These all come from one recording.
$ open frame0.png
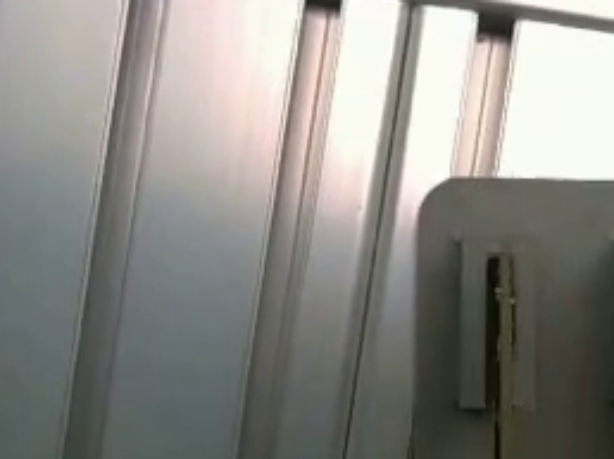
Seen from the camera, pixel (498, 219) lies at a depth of 20.8cm.
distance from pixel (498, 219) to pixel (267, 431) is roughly 7.2cm
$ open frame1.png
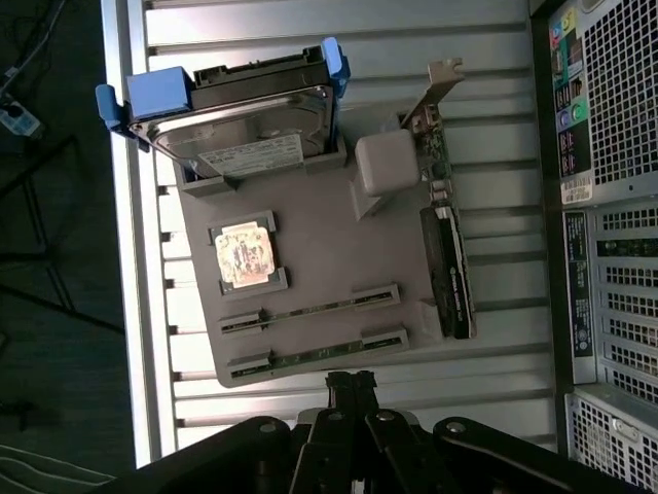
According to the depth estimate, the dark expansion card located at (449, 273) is 26.6cm from the camera.
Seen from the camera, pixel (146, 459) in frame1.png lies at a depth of 34.1cm.
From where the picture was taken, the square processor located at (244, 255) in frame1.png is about 32.3cm away.
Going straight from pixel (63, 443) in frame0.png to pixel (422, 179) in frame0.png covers 10.2cm.
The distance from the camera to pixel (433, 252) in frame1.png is 28.8cm.
